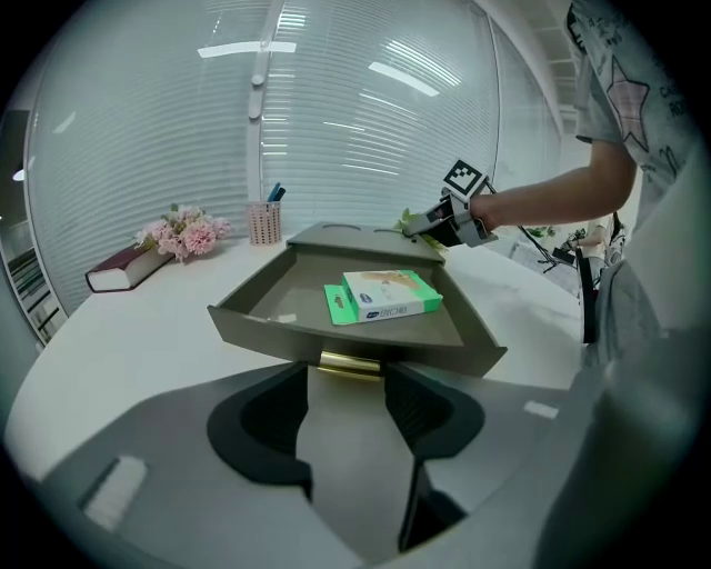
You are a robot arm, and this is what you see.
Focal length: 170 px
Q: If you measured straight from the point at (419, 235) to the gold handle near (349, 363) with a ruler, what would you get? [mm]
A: 312 mm
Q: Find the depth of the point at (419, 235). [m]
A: 0.333 m
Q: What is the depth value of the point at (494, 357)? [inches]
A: 4.0 in
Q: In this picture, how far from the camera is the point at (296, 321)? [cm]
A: 15.4 cm
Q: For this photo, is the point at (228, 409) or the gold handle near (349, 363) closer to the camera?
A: the point at (228, 409)
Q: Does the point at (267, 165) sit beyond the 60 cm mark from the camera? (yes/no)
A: no
